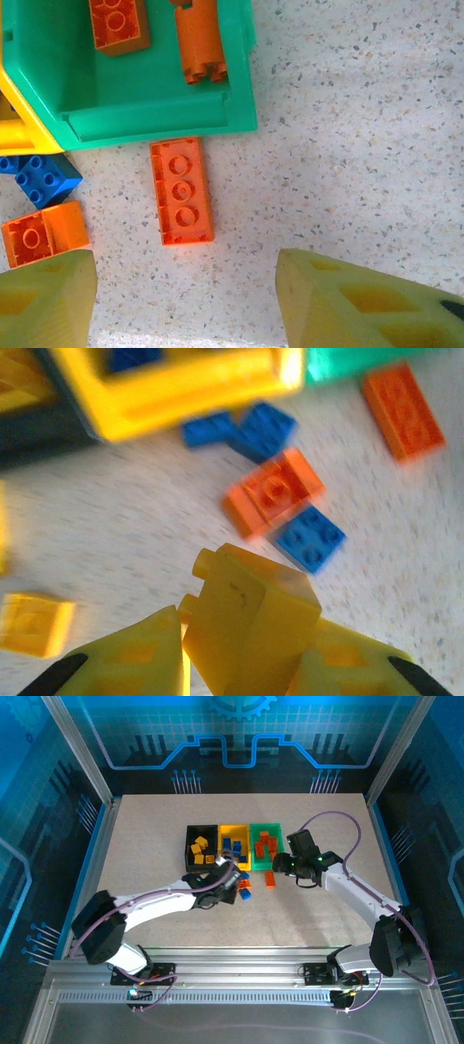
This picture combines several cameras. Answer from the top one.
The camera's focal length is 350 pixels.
how far apart the green container at (152,112) and the flat orange lego at (182,190)
In centimeters, please. Leave out the unit.
5.7
What's the depth to the flat orange lego at (182,190), in centimeters? Leave out the unit.
21.8
Before the grasp: does the blue lego at (46,177) fit within a 1.7 cm grip aperture? Return a boolean.
false
Compare the green container at (152,112) with the blue lego at (46,177): which one is closer to the camera?
green container
